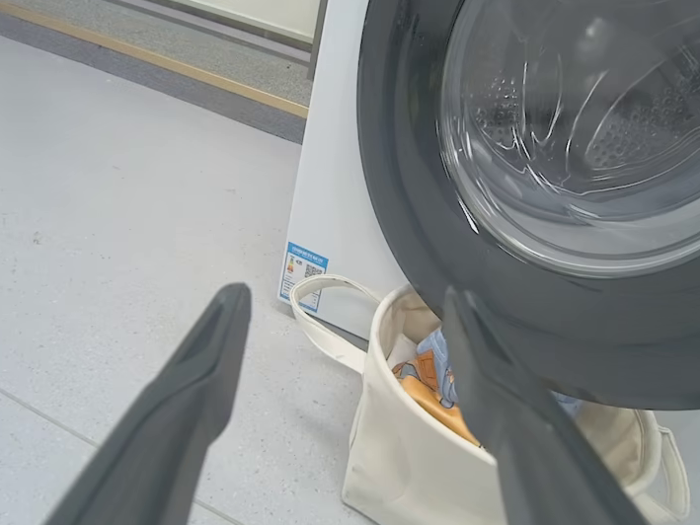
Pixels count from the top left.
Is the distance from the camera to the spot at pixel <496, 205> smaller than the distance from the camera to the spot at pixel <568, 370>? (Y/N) N.
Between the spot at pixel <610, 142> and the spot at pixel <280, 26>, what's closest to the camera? The spot at pixel <610, 142>.
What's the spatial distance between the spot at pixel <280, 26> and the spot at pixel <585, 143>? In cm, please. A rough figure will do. Approx. 116 cm.
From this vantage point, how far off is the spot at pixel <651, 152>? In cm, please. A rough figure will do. Approx. 49 cm.
